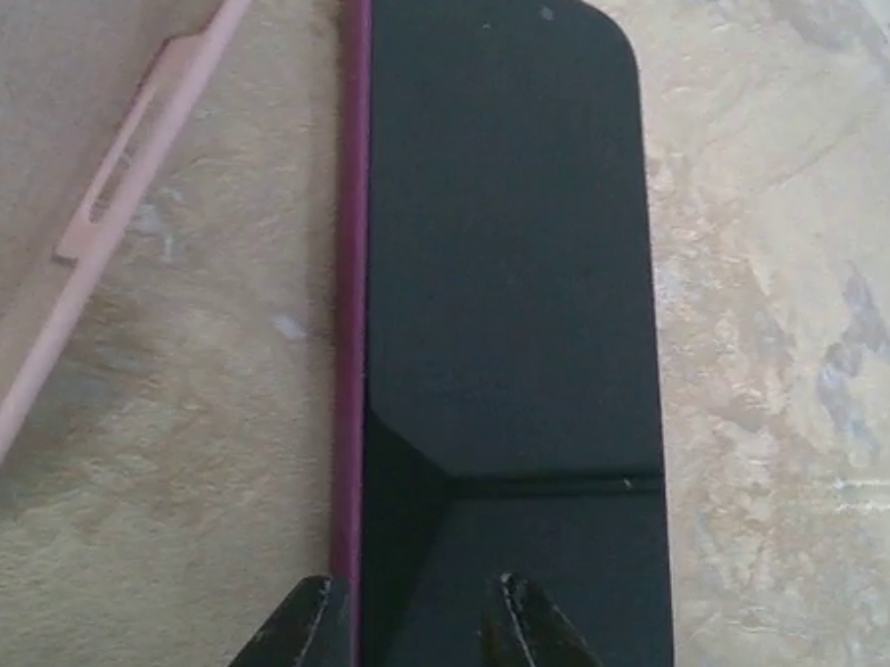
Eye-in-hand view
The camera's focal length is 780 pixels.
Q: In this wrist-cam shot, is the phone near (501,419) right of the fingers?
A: Yes
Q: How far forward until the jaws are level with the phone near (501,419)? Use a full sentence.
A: Only counting the approach direction, the phone near (501,419) is forward of the fingertip plane by 4.3 cm.
